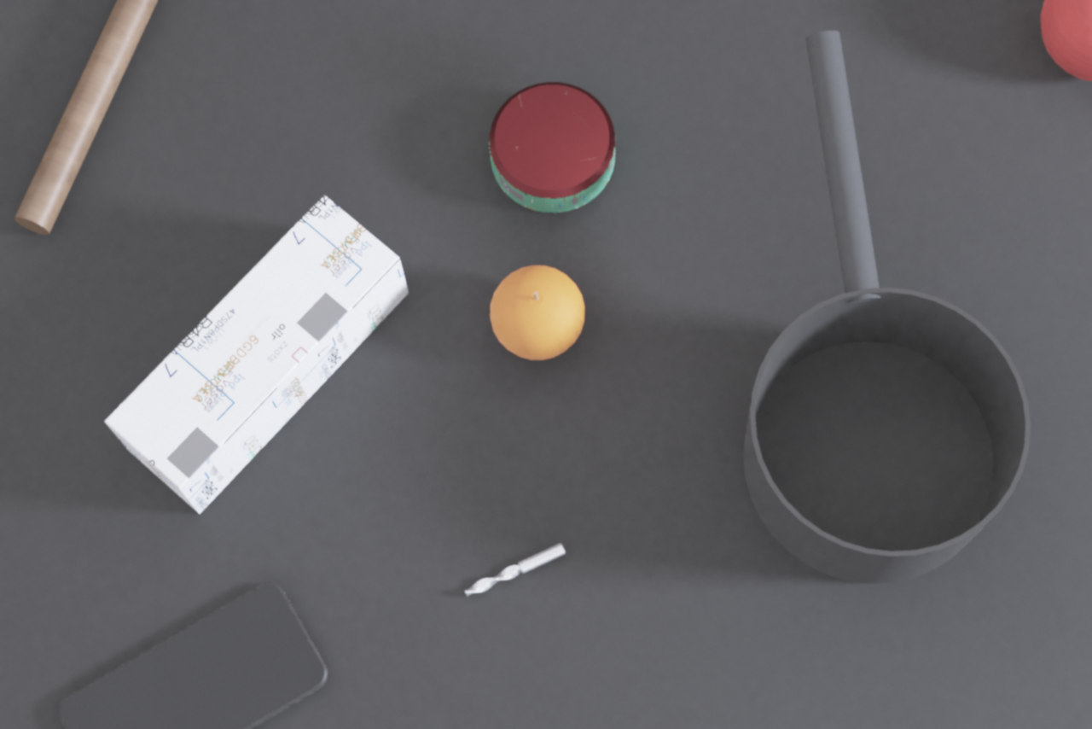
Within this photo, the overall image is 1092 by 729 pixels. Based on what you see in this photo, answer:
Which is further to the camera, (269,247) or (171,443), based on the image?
(269,247)

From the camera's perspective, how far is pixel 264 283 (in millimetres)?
1310

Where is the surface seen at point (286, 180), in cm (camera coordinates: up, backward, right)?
(12.6, -140.6, -17.8)

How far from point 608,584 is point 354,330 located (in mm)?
234

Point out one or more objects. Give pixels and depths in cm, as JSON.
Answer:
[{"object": "can", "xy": [552, 147], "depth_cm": 137.2}]

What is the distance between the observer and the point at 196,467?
50.19 inches

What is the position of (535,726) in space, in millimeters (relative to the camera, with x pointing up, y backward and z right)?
(-228, -1291, -7)

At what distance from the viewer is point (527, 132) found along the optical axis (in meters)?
1.375

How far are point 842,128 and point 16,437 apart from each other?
1.886 ft

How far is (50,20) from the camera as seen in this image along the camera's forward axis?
1.447 metres

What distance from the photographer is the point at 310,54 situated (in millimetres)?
1435

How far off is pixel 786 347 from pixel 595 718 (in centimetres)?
26.3

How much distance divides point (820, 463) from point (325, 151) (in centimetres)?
40.0

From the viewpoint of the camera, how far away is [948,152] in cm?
140.2

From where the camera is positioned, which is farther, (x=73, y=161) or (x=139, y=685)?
(x=73, y=161)

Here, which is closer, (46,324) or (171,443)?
(171,443)

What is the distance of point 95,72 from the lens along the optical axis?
55.34 inches

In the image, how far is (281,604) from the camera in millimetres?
1310
